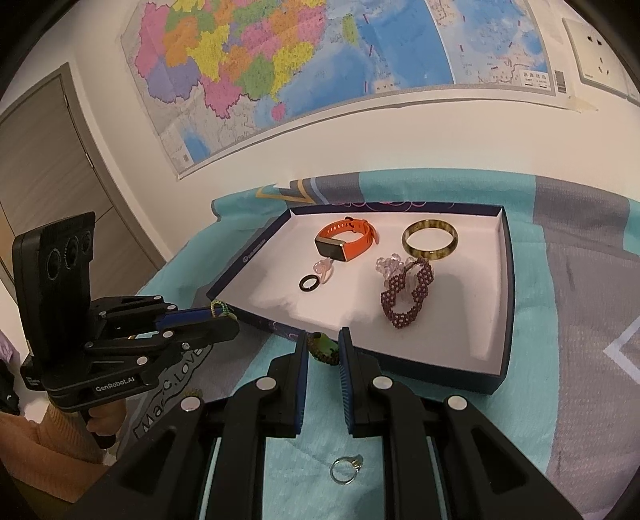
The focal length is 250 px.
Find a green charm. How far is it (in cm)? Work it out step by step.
Location: (325, 347)
Edges: (323, 333), (323, 363)
Size in pixels = 363 - 333 = 30 px
Real size: about 1.6 cm
Depth = focal length * real size / size in pixels = 250 * 1.6 / 30 = 13.3 cm
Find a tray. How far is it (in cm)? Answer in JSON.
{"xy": [505, 320], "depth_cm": 13.9}
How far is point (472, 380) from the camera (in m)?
0.116
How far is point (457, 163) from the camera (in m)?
0.261
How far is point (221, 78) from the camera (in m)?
0.323
